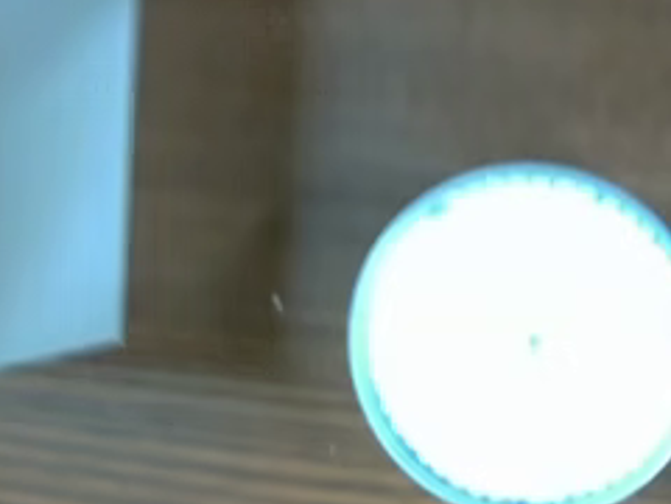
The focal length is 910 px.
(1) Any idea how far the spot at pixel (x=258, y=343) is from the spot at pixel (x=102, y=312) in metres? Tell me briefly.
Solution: About 0.053 metres apart.
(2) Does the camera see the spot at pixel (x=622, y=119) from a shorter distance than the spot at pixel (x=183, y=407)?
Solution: yes
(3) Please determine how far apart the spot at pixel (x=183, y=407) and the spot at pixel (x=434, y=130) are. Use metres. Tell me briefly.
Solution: It's about 0.127 metres.
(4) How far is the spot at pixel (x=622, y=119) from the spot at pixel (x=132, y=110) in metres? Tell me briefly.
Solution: Somewhere around 0.162 metres.
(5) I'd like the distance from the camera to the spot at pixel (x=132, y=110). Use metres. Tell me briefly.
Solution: 0.317 metres or so.
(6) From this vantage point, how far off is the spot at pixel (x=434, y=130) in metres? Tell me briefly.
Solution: 0.288 metres from the camera.
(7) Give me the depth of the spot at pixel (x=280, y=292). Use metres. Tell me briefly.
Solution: The depth is 0.303 metres.
